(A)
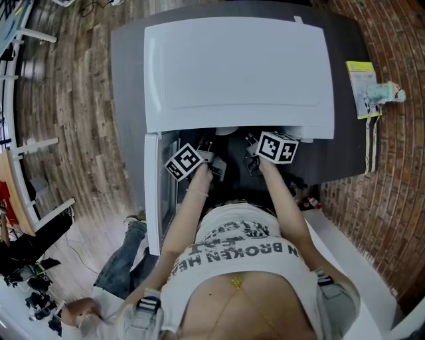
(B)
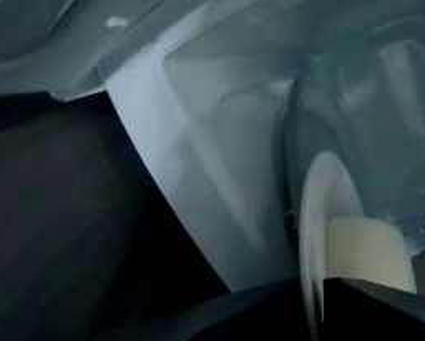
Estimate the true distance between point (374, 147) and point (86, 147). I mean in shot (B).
33 centimetres.
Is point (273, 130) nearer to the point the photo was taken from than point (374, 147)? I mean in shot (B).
Yes.
